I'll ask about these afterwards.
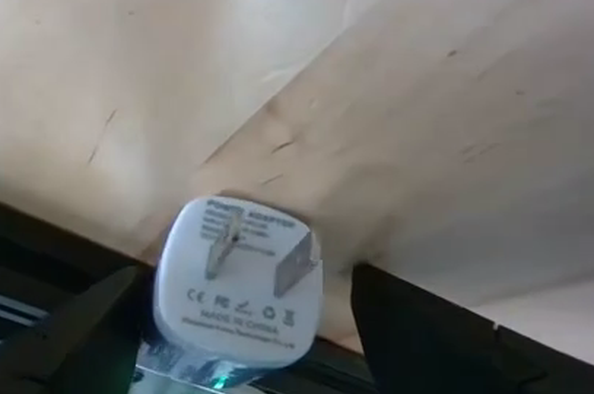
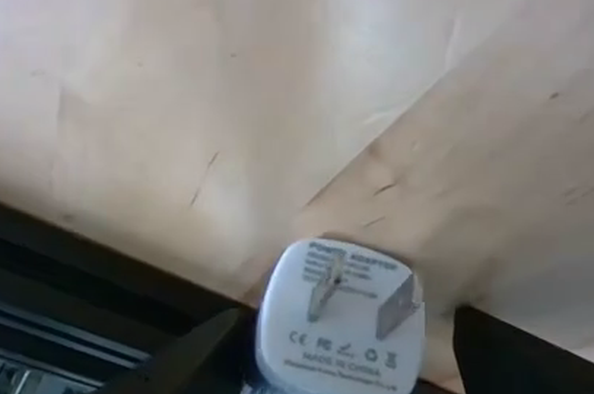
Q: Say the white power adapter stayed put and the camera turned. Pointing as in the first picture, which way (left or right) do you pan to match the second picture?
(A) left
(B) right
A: A
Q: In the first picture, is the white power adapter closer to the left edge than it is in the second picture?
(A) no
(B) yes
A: B
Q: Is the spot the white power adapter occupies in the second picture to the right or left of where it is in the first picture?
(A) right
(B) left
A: A
